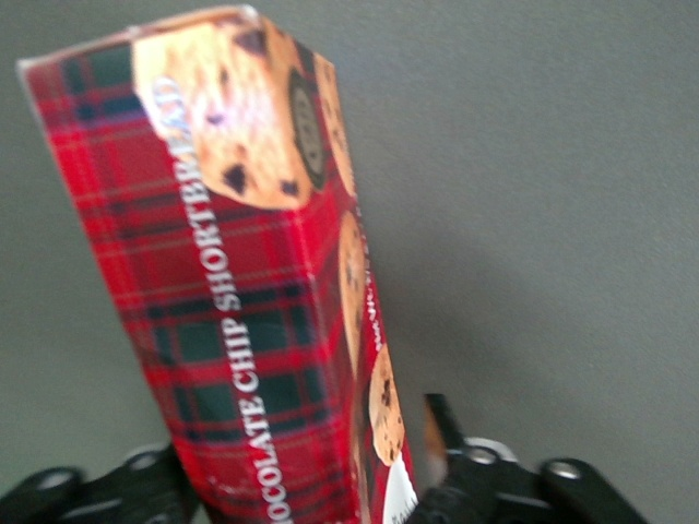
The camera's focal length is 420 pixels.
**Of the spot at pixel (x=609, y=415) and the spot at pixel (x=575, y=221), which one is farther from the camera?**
the spot at pixel (x=609, y=415)

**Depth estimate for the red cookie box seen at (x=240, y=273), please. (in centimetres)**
7.4cm

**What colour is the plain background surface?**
The background surface is grey.

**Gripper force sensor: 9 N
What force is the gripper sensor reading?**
9 N

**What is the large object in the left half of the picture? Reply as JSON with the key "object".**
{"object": "box of chocolate chip shortbread"}

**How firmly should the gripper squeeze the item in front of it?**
Gently, to avoid crushing it.

